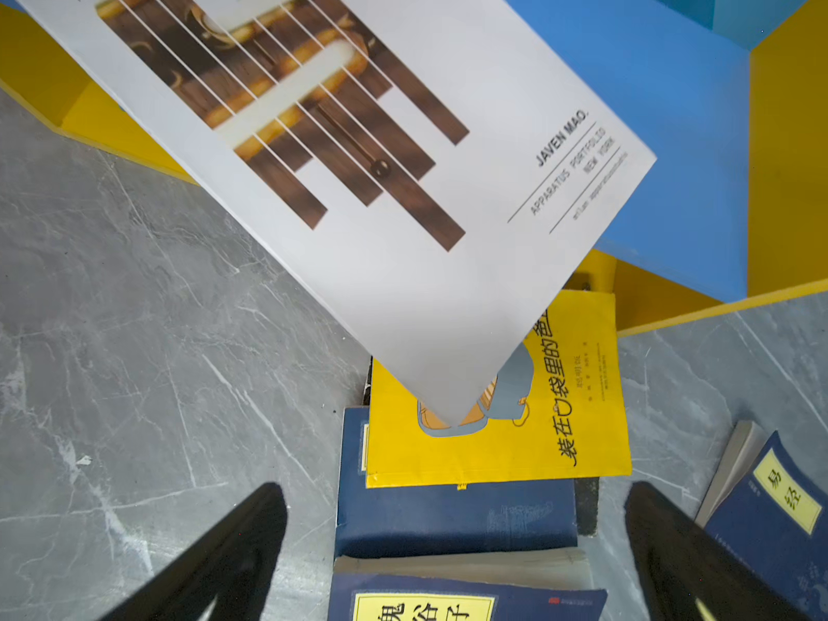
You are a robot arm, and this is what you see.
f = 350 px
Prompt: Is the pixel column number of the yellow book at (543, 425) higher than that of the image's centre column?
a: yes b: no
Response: a

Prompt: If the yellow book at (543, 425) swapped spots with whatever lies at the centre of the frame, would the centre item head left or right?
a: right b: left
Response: a

